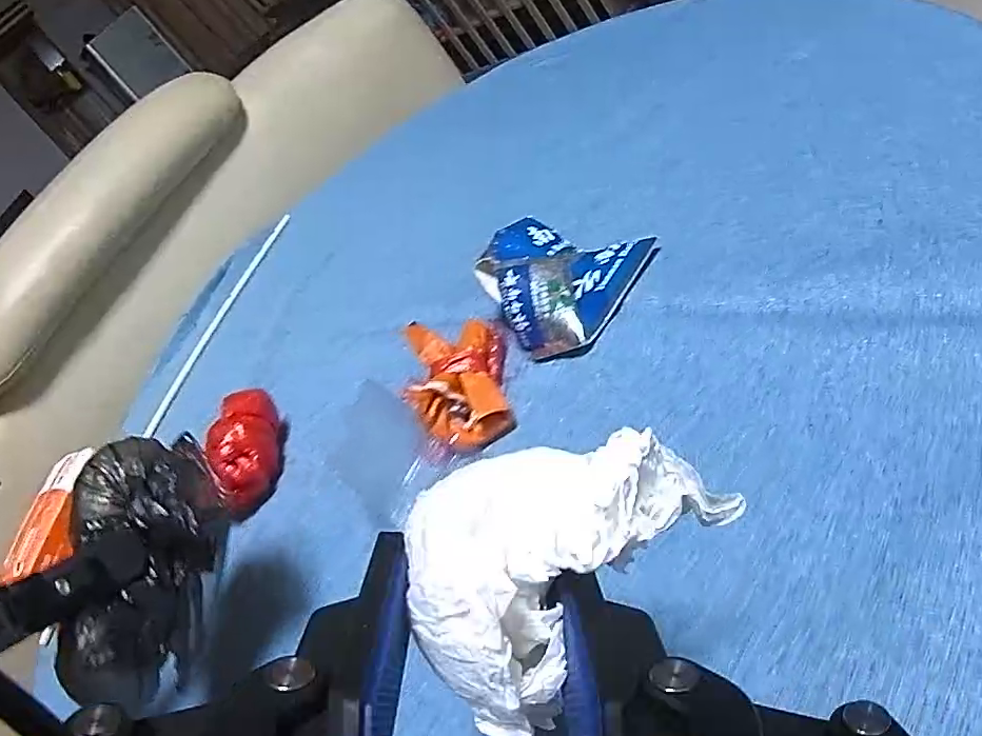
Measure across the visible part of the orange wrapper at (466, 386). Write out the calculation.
Physical size: about 4.6 cm
Edges: (403, 391), (503, 384)
Size in the image = sqrt((503 - 403)^2 + (391 - 384)^2) = 100 px
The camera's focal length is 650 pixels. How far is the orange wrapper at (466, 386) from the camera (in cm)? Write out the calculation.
Distance from the camera = focal length * physical size / size in the image = 650 * 4.6 / 100 = 29.9 cm
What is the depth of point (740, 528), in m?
0.196
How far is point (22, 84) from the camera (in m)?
3.247
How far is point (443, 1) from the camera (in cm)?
209.4
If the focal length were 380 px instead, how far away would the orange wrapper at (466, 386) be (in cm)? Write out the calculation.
Distance from the camera = focal length * physical size / size in the image = 380 * 4.6 / 100 = 17.5 cm
